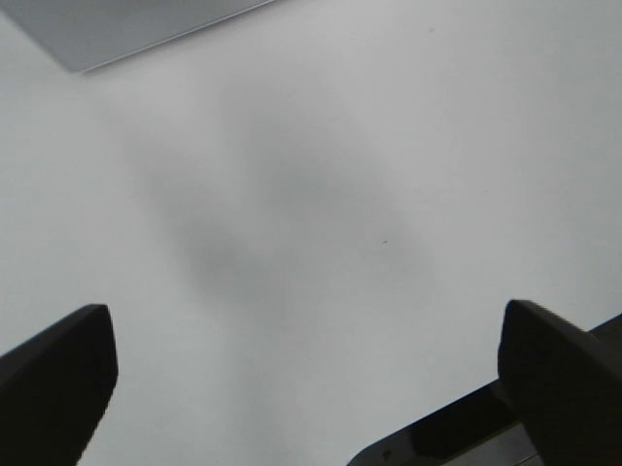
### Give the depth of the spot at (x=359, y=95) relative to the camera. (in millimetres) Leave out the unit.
351

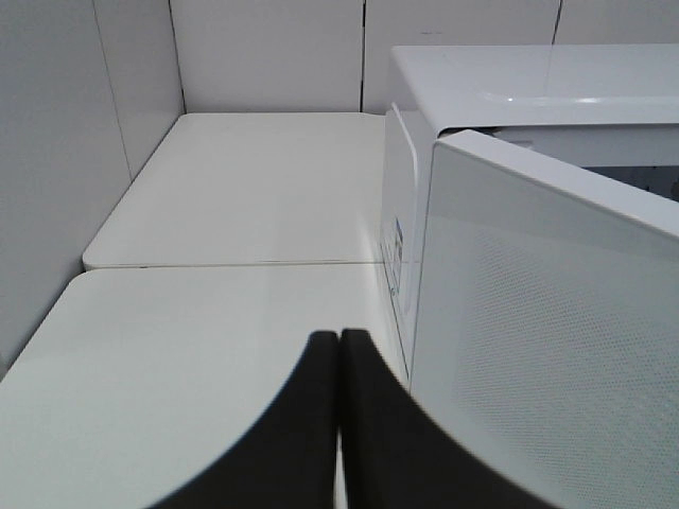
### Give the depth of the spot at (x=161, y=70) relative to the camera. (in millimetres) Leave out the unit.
947

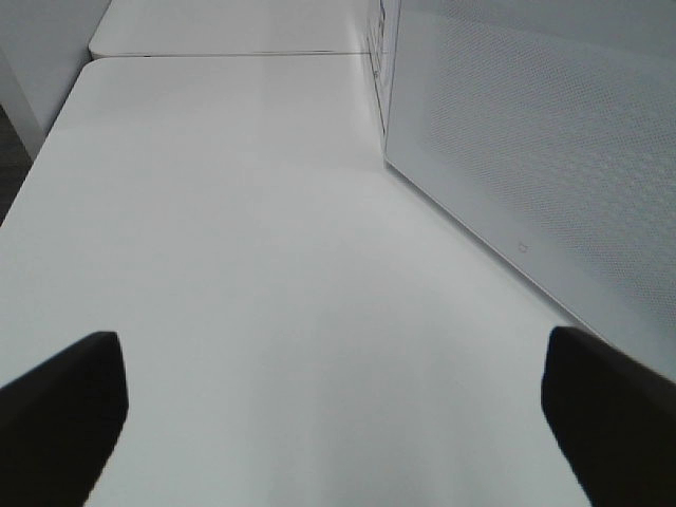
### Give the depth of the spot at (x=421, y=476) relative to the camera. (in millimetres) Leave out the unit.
328

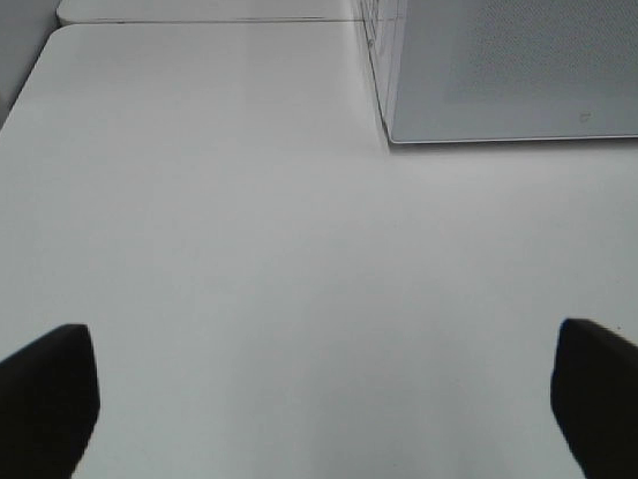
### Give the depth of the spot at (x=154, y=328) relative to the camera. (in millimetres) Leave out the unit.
400

